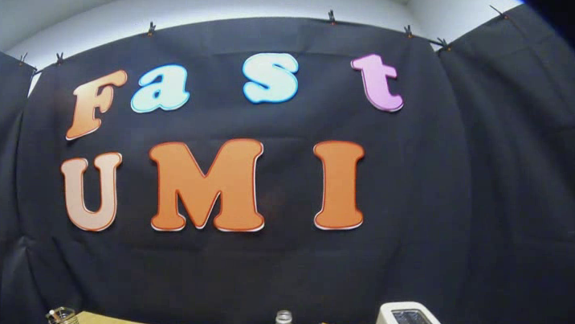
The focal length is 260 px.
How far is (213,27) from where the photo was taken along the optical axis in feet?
2.803

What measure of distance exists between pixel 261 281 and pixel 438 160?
746 millimetres

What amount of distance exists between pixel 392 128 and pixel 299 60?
395 mm

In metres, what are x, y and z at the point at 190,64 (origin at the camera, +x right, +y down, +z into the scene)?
(-0.314, -0.406, 0.806)

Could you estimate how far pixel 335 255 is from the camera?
70.7 cm

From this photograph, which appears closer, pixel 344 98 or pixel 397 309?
pixel 397 309

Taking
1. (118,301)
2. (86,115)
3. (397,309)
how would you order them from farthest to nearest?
(86,115)
(118,301)
(397,309)

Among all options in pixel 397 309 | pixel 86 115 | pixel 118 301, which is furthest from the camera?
pixel 86 115

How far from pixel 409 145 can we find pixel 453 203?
27.7cm

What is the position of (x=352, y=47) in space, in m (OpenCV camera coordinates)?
(0.259, -0.506, 0.872)

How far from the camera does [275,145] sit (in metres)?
0.755

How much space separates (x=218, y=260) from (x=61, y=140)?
31.16 inches

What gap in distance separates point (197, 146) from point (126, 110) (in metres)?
0.318

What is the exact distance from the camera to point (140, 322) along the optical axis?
58.6 cm

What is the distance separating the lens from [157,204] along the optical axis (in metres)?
0.686

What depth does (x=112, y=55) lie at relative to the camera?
0.801m

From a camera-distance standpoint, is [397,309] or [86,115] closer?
[397,309]

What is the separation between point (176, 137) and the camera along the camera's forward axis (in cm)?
74.0

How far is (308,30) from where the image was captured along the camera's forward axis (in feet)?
2.871

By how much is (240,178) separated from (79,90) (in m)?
0.791

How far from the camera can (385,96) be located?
2.726 ft

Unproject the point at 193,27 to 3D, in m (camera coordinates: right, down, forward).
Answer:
(-0.328, -0.634, 0.853)

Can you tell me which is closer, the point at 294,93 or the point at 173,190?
the point at 173,190
